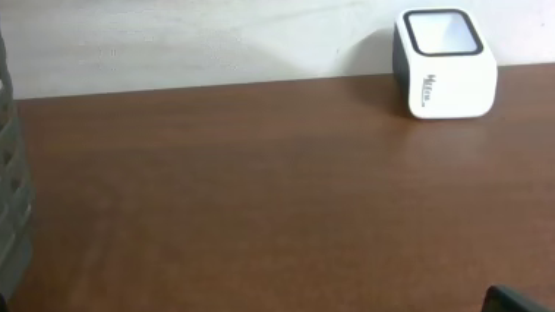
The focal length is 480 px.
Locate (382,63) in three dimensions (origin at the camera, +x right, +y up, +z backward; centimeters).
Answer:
(13.8, 12.2, -63.6)

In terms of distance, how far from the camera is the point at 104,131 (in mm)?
523

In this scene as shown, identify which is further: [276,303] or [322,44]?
[322,44]

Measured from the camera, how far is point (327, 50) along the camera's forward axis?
0.620 m

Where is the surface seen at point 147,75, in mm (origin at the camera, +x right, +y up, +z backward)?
(-172, 106, -615)

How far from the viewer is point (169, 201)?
16.13 inches

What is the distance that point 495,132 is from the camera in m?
0.495

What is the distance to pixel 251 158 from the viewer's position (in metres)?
0.466

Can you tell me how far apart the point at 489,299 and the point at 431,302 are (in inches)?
9.12

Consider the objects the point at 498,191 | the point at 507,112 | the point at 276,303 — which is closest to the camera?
the point at 276,303

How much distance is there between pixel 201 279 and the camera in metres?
0.331

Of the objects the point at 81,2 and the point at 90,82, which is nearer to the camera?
the point at 81,2

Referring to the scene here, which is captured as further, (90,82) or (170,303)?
(90,82)

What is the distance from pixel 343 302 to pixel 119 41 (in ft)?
1.438

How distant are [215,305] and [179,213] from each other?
4.19 inches

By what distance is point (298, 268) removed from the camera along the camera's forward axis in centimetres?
33.9

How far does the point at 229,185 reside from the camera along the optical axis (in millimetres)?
427

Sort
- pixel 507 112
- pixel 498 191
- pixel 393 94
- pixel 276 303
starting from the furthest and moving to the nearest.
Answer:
1. pixel 393 94
2. pixel 507 112
3. pixel 498 191
4. pixel 276 303

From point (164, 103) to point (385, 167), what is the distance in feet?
0.932

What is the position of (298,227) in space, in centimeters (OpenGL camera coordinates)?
(1.6, -5.6, -37.6)

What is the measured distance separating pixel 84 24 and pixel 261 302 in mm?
433

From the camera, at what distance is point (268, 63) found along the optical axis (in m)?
0.621

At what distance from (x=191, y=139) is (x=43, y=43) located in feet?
0.829
